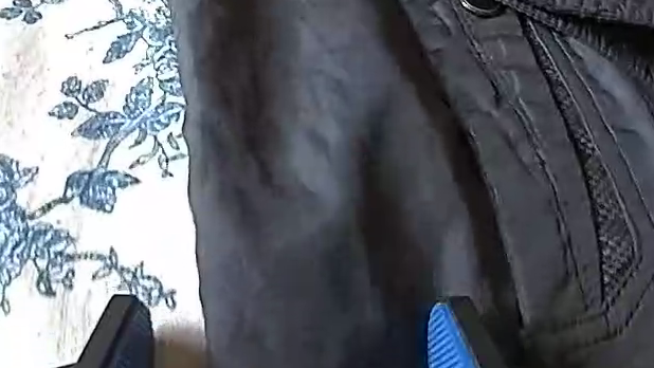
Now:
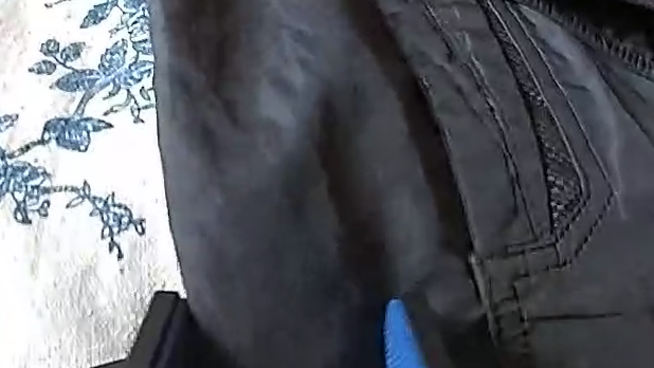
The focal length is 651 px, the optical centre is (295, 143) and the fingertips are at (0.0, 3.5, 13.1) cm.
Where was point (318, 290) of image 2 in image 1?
out of view
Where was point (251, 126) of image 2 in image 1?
[287, 188]
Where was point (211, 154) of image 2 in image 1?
[245, 225]
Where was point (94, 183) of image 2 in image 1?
[121, 251]
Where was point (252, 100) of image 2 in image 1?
[288, 156]
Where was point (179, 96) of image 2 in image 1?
[211, 153]
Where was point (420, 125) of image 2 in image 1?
[467, 181]
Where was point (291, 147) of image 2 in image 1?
[330, 213]
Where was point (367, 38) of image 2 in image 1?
[409, 79]
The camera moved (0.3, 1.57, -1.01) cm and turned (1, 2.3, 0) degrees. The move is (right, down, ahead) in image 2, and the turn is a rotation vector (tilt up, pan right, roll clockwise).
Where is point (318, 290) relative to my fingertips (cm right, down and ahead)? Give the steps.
Match in image 1: out of view, so can't triangulate
Depth by eye ≈ 12.1 cm
Right of the camera = (x − centre x) × depth ÷ focal length = (318 − 295) × 12.1 ÷ 651 = 0.4 cm
Down from the camera = (y − centre y) × depth ÷ focal length = (290 − 143) × 12.1 ÷ 651 = 2.7 cm
Offset = (right, down, depth) − fingertips = (0.4, 2.7, 12.1) − (0.0, 3.5, 13.1) = (0.4, -0.8, -1.0) cm
Is that point where the fingertips would close? yes
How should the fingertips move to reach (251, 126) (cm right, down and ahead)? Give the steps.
Match in image 1: (287, 188)
Lens distortion: small
With the camera's turn undone = (287, 188) rotated by (-1, -2.3, 0) degrees = (261, 199)
Shift in y = 199 − 126 = 73 px
Pixels from centre = 199 − 143 = 56 px
Depth = (focal length × move down − pixels from centre × move ahead) ÷ shift = (651 × 1.57 − 56 × (-1.01)) ÷ 73 = (1022.07 − (-56.56)) ÷ 73 = 1078.63 ÷ 73 = 14.8 cm
Right of the camera = (x − centre x) × depth ÷ focal length = (251 − 295) × 14.8 ÷ 651 = -1.0 cm
Down from the camera = (y − centre y) × depth ÷ focal length = (126 − 143) × 14.8 ÷ 651 = -0.4 cm
Offset = (right, down, depth) − fingertips = (-1.0, -0.4, 14.8) − (0.0, 3.5, 13.1) = (-1.0, -3.9, 1.7) cm
Is that point where the fingertips would close? no
